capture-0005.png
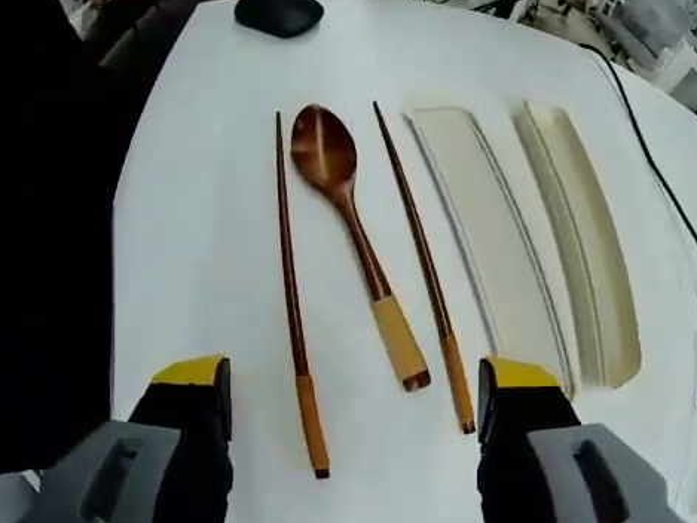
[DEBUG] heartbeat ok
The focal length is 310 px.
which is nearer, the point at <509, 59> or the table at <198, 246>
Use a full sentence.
Of the two, the point at <509, 59> and the table at <198, 246>, the one nearest the camera is the table at <198, 246>.
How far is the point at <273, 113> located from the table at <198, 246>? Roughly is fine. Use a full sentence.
As the crow flies, the point at <273, 113> to the table at <198, 246> is 0.11 metres.
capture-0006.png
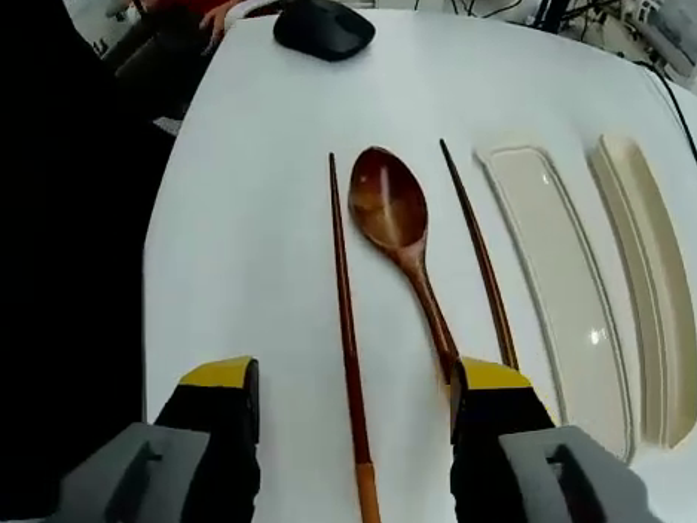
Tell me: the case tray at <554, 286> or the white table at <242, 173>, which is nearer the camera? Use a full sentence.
Of the case tray at <554, 286> and the white table at <242, 173>, the one in front from the camera's view is the case tray.
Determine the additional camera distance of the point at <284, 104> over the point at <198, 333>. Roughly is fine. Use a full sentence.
The extra depth of the point at <284, 104> over the point at <198, 333> is 0.05 metres.
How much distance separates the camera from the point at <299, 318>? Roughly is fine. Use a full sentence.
In this image, the depth of the point at <299, 318> is roughly 0.16 metres.
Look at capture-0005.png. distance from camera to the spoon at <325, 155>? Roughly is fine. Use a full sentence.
Relative to the camera, the spoon at <325, 155> sits at a depth of 0.19 metres.
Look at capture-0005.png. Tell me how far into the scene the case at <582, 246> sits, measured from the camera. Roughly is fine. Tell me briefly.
The scene depth at the case at <582, 246> is 0.18 metres.
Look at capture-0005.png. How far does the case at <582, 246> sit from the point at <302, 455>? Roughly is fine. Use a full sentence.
The point at <302, 455> and the case at <582, 246> sit about 0.22 metres from each other.
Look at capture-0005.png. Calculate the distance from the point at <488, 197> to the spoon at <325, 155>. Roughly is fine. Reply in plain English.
Straight-line distance, the point at <488, 197> to the spoon at <325, 155>: 0.11 metres.
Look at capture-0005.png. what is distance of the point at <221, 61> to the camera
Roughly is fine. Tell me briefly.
The point at <221, 61> is at a depth of 0.22 metres.
